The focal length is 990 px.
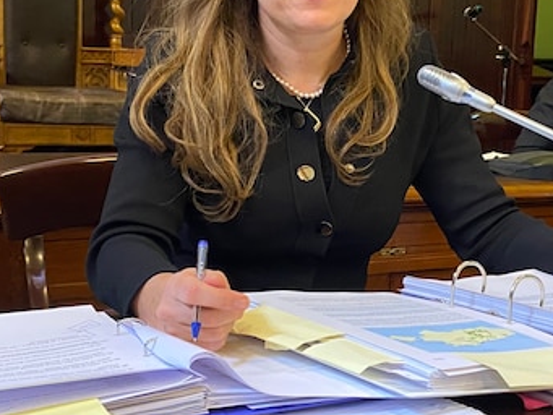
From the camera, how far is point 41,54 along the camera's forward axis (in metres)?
4.40

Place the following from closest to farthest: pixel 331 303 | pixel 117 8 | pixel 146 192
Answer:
pixel 331 303 → pixel 146 192 → pixel 117 8

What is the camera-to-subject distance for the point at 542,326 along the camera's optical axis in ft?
3.19

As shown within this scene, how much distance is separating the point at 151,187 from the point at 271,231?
0.54 feet

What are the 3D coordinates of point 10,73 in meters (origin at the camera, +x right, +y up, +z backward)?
(-1.16, 0.59, -4.36)

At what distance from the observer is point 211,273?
33.6 inches

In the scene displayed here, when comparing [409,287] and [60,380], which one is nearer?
[60,380]

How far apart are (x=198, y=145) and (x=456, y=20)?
4637 mm

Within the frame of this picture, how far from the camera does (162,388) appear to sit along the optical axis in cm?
71

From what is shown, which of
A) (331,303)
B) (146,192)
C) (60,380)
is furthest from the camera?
(146,192)

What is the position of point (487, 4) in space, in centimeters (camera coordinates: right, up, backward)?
(123, 119, -569)

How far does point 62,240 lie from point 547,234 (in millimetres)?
946

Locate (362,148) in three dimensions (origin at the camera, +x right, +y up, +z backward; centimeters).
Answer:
(11, 8, -131)

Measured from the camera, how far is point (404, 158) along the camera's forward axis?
53.8 inches

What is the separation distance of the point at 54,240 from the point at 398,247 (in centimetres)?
78

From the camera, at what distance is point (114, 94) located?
4121 millimetres

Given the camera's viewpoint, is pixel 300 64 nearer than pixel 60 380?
No

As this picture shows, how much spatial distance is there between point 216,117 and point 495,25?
4.77 metres

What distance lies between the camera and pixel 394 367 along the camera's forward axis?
2.54ft

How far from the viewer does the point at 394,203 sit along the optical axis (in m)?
1.35

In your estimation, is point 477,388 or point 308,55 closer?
point 477,388

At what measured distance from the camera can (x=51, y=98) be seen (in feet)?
13.0

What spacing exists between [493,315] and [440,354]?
230 millimetres
